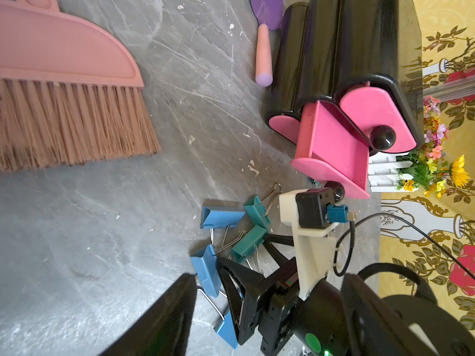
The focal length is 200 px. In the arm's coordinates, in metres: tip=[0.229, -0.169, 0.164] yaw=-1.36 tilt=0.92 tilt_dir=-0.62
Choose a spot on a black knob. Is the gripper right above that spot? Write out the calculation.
Black knob: pixel (382, 136)
Spot straight below the gripper: (160, 236)
Error right in the picture ≈ 0.208 m
Error up in the picture ≈ 0.107 m
Picture right, in the arm's axes = (cos(yaw), sin(yaw)) = (cos(-1.36), sin(-1.36)) = (0.209, -0.978)
Picture up, in the arm's axes = (-sin(yaw), cos(yaw)) = (0.978, 0.209)
Move = error right × picture right + error up × picture up = 0.208 × (0.209, -0.978) + 0.107 × (0.978, 0.209) = (0.148, -0.181) m
Target = tip + move = (0.229, -0.169) + (0.148, -0.181) = (0.377, -0.350) m
Distance to move = √(0.148² + (-0.181)²) = 0.234 m
Lined up (within 0.02 m)? 0.234 ≥ 0.02, so no
